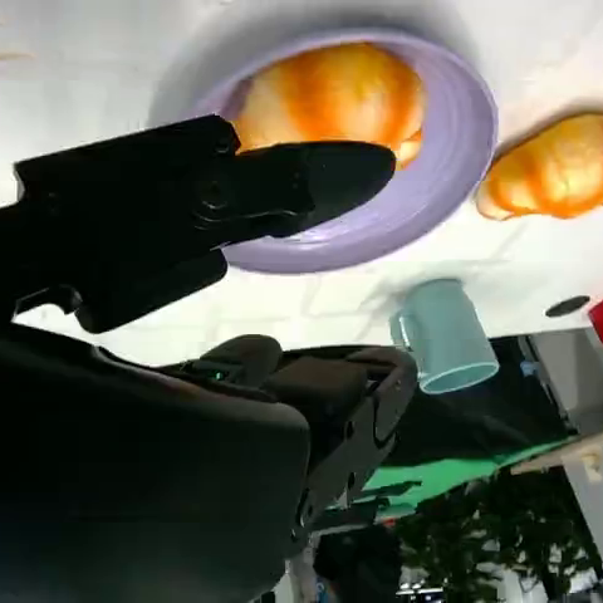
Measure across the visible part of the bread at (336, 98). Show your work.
Real span ≈ 8.8 cm
Edge pixels: (240, 87), (425, 110)
Apparent span = √((425 − 240)² + (110 − 87)²) = 186 px
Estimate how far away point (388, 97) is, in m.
0.221
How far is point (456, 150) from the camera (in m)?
0.302
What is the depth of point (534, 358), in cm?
115.2
